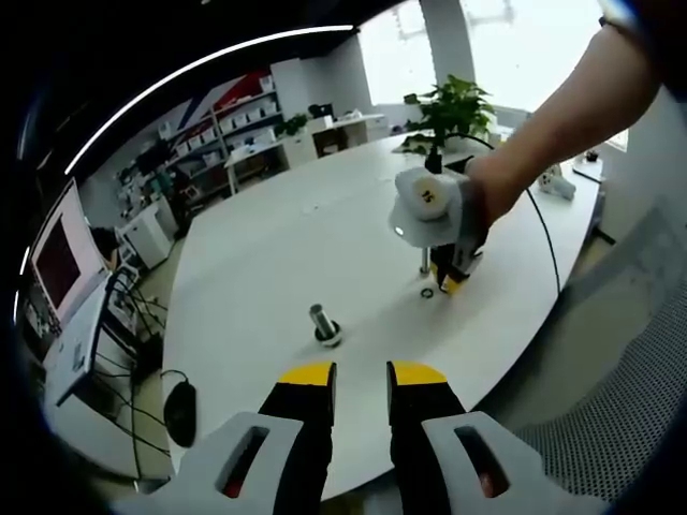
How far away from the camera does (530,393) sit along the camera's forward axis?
0.18 m

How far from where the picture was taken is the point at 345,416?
0.704 feet

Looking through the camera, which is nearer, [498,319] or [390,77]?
[498,319]

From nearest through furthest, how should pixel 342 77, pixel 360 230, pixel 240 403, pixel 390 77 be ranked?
pixel 240 403 < pixel 360 230 < pixel 390 77 < pixel 342 77

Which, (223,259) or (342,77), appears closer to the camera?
(223,259)

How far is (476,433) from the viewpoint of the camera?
0.05 m

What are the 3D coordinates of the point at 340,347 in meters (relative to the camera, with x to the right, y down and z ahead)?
(-0.023, 0.115, 0.289)

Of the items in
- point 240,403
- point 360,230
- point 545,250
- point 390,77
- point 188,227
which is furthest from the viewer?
point 188,227

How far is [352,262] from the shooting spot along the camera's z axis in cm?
41.7

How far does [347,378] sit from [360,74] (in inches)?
184.48

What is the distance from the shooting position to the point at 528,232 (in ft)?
1.25

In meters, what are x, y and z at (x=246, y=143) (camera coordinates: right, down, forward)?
(-2.410, -2.548, 3.997)

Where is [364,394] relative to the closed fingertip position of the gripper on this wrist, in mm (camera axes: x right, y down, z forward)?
(10, 105, 109)

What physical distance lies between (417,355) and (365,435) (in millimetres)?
116

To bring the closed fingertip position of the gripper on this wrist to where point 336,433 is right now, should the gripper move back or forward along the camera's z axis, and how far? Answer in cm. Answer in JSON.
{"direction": "forward", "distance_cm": 7.4}

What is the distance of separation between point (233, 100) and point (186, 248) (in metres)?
4.93

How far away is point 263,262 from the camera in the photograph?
0.47 m

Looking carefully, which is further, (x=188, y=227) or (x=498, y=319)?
(x=188, y=227)

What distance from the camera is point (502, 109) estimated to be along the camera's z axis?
1.61 m

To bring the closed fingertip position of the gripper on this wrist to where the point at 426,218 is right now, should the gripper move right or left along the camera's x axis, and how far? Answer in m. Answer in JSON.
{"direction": "right", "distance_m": 0.057}

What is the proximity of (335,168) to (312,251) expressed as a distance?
575 mm

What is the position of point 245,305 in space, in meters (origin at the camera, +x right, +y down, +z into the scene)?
(-0.211, 0.082, 0.383)

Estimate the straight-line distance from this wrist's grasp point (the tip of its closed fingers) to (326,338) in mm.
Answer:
172

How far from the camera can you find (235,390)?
25.3 cm

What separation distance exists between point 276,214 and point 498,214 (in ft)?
2.04

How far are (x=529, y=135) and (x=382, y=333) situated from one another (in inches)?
11.60

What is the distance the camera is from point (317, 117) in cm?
308.6
